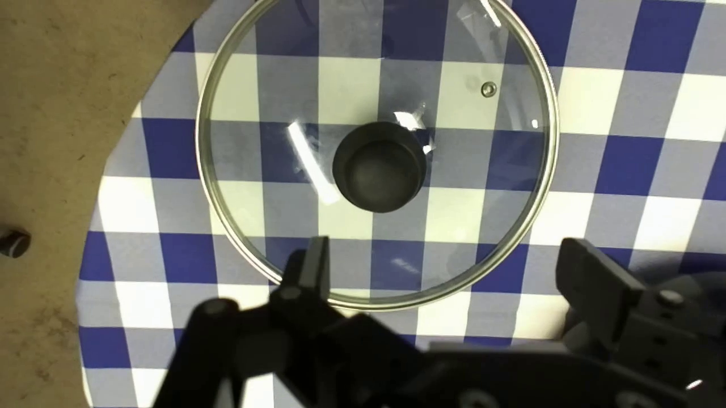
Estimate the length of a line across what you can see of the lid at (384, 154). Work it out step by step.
Actual size: about 24.7 cm
Edges: (198, 154), (555, 154)
Size in pixels = 555 - 198 = 357 px
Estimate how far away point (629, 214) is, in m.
0.313
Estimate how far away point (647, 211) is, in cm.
31.3
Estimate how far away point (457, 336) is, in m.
0.352
